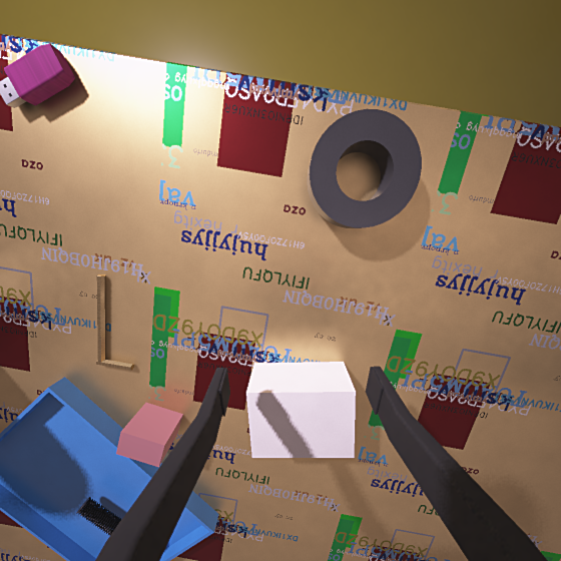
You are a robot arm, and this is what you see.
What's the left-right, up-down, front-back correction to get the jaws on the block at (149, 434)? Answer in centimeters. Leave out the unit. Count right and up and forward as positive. -10.5, -7.2, +1.8
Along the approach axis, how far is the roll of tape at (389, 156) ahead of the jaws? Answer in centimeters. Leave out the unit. 5.5
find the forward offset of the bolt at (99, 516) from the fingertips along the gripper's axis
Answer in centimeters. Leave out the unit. 1.0
